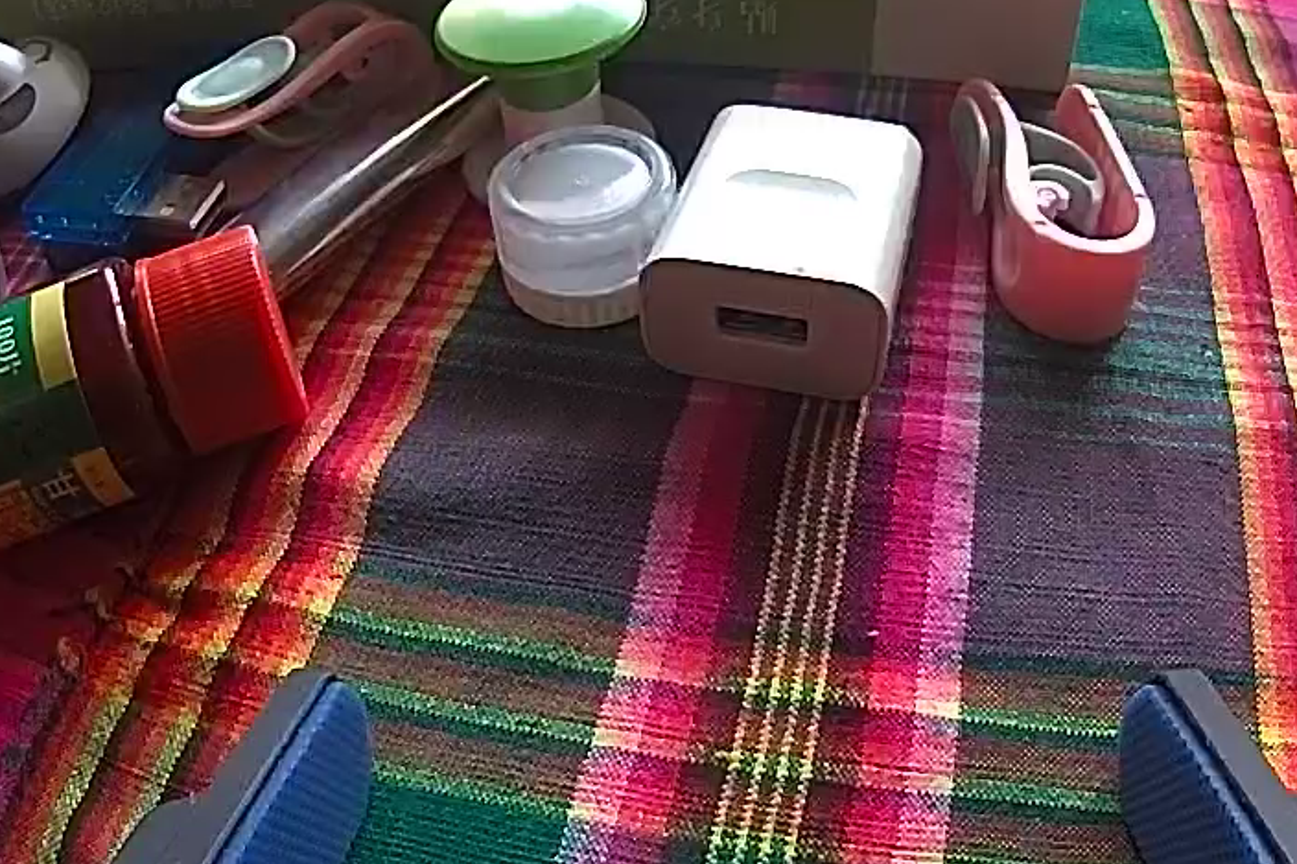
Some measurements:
**Question:** If something is placed just left of the pill bottle near x=70, y=396 in the picture, is it on the side of the pill bottle near x=70, y=396 that faces the white charger near x=776, y=273?
1) yes
2) no
**Answer:** 2) no

**Question:** If I put my fingers on the left side of the pill bottle near x=70, y=396, from the camera's view, are they between the pill bottle near x=70, y=396 and the pink clip near x=1063, y=198?
1) yes
2) no
**Answer:** 2) no

**Question:** Suppose the white charger near x=776, y=273 and the pink clip near x=1063, y=198 switched positions. On which side of the pink clip near x=1063, y=198 would the white charger near x=776, y=273 then be, left or right?
1) left
2) right
**Answer:** 2) right

